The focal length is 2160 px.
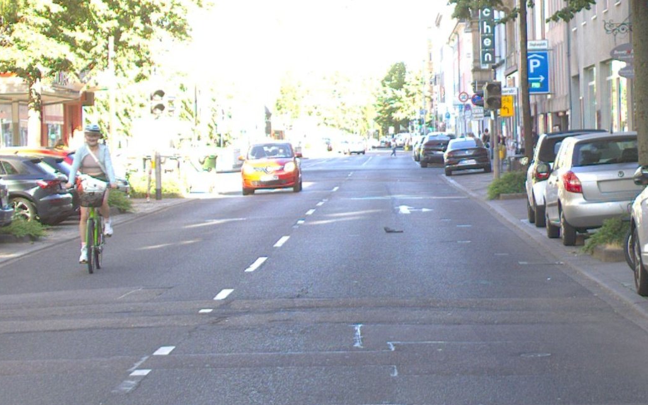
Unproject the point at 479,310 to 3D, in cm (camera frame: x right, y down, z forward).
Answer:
(130, 90, 1807)

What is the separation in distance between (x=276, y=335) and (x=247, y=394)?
364 centimetres

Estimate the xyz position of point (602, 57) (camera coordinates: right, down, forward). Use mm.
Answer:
(8722, -4510, 67462)

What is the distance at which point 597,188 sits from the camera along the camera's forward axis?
28930 mm

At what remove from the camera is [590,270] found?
23535 millimetres

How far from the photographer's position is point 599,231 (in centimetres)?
3069

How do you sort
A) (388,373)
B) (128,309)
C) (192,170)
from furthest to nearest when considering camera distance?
(192,170), (128,309), (388,373)

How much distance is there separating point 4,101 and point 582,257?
149 feet

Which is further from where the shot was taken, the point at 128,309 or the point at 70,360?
the point at 128,309

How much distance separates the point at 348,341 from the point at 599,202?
13856 mm

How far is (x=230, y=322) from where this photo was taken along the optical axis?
57.0 ft

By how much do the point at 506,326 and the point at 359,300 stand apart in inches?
122

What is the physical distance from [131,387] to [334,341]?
109 inches

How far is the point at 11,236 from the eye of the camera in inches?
1354

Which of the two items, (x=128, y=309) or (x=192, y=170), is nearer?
(x=128, y=309)

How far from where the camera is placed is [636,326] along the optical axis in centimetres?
1652

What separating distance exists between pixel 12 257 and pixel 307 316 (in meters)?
12.3

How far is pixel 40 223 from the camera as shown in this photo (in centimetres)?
3528

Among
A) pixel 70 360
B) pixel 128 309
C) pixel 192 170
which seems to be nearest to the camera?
pixel 70 360

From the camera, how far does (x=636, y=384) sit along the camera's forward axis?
12767 mm

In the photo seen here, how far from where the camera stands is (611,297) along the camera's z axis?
1948 cm

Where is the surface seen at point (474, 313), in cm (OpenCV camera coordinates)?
(124, 91, 1788)
